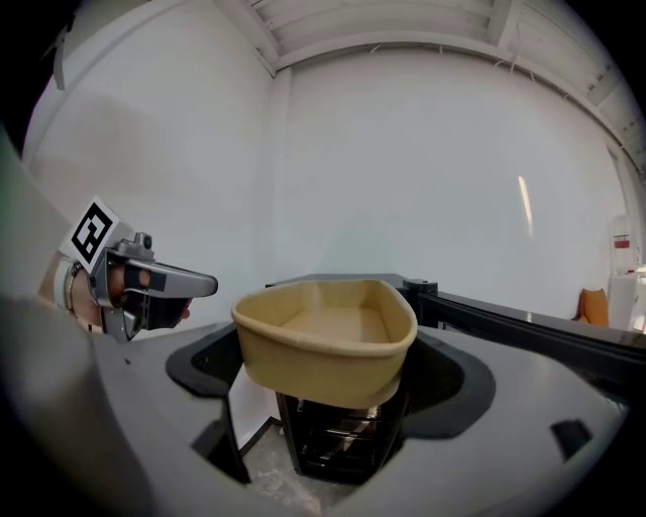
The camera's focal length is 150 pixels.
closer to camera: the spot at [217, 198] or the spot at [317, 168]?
That would be the spot at [217, 198].

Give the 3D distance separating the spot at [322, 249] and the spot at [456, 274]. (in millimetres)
approx 616 mm

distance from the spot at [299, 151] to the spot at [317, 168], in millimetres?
approx 170 mm

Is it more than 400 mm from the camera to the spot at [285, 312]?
no

